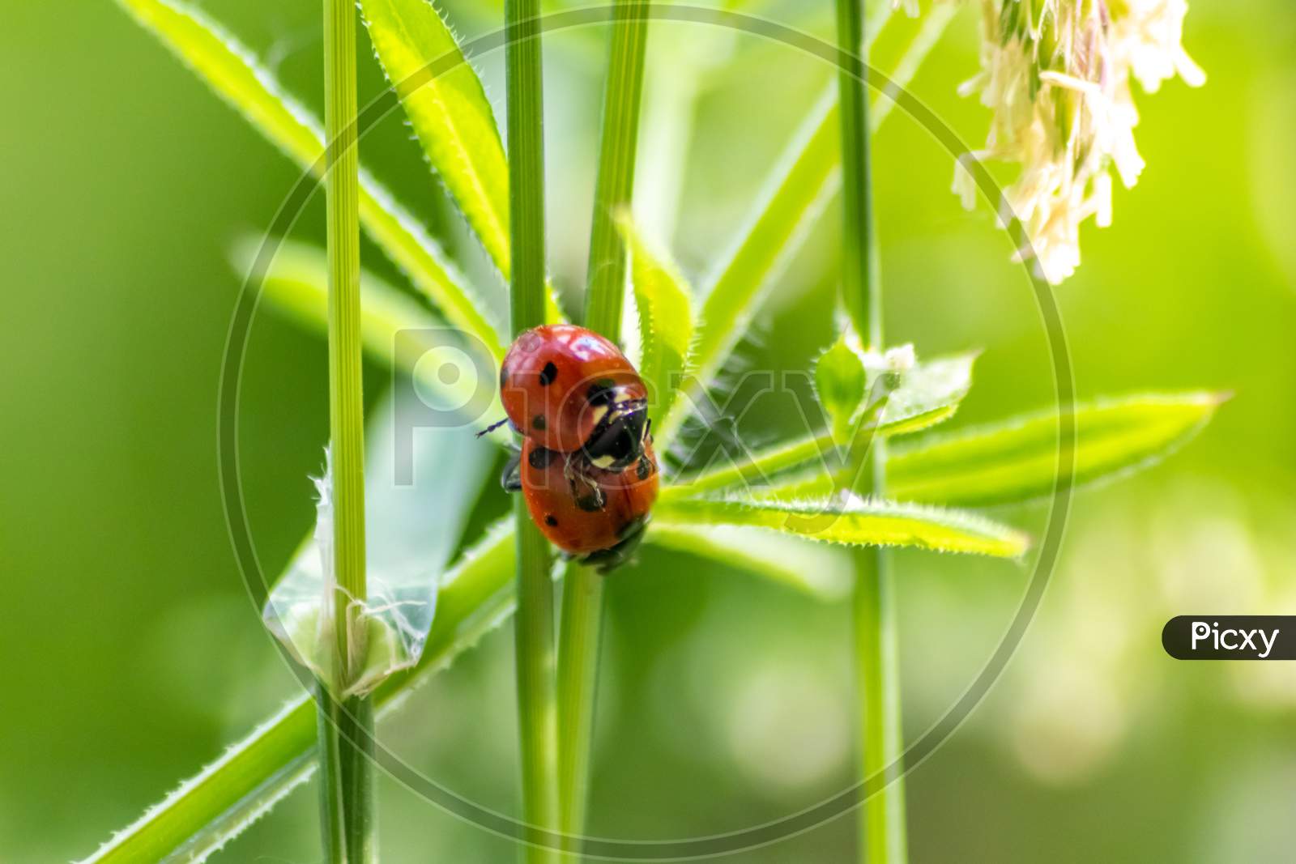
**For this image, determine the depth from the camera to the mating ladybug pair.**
around 6.5 centimeters

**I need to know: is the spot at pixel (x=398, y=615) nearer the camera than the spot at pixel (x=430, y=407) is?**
yes

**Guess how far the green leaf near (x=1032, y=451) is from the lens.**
around 6.3 centimeters

